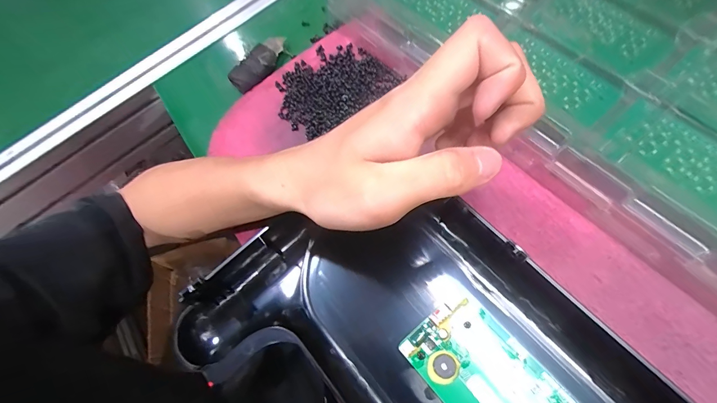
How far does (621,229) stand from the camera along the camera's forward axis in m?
0.243

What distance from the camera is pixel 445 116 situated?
0.148 m

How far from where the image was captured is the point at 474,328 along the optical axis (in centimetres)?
23.0

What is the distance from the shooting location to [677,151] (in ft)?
0.766

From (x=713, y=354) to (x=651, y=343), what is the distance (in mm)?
33

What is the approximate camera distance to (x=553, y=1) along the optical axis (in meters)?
0.292

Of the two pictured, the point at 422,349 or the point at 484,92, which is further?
the point at 422,349

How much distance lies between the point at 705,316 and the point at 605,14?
0.768ft

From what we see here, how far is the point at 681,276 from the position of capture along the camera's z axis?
0.744 ft

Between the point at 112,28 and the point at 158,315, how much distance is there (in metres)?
0.719

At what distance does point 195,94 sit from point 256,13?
12.1 cm

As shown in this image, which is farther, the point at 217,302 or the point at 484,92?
the point at 217,302

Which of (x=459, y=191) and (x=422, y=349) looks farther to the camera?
(x=422, y=349)

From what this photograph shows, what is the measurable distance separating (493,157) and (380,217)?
56mm

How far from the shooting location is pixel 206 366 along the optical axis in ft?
0.767

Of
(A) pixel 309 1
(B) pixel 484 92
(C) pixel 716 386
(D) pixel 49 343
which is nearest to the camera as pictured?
(B) pixel 484 92

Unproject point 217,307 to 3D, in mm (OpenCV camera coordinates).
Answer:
(-104, 78, 256)

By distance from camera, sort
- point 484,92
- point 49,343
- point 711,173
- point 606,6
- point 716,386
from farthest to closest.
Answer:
point 606,6, point 49,343, point 711,173, point 716,386, point 484,92

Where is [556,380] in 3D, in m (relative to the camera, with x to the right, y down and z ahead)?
(0.121, 0.110, 0.212)

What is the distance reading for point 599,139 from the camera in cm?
24.5

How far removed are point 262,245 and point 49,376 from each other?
0.181 m

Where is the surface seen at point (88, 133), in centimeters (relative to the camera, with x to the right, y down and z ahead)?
(-31.6, -8.0, 40.5)

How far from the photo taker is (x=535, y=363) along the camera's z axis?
0.217 meters
